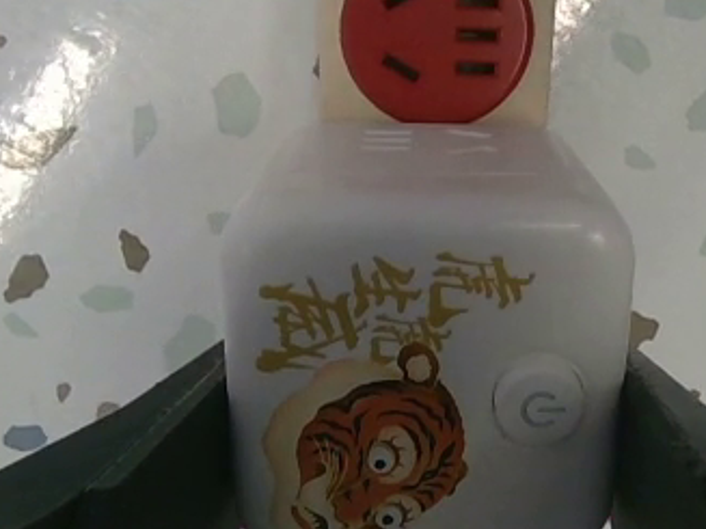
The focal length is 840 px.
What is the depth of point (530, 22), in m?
0.159
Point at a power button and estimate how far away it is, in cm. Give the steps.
Location: (538, 394)
Opposite edges: (495, 399), (584, 399)
Span in pixels = 584 - 495 = 89 px
Physical span ≈ 1.2 cm
Depth = focal length * physical span / span in pixels = 840 * 1.2 / 89 = 11.3 cm
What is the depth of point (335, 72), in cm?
16.2
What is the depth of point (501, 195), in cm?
11.4
